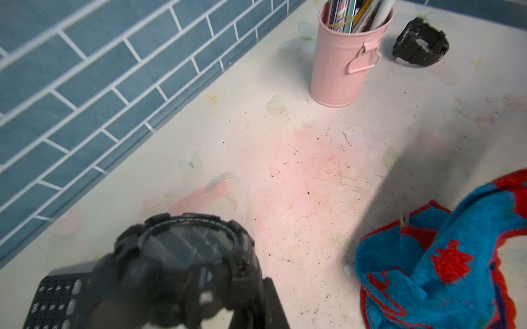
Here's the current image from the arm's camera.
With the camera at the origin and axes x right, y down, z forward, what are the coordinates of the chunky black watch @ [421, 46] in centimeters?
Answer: (28.5, -21.2, 32.1)
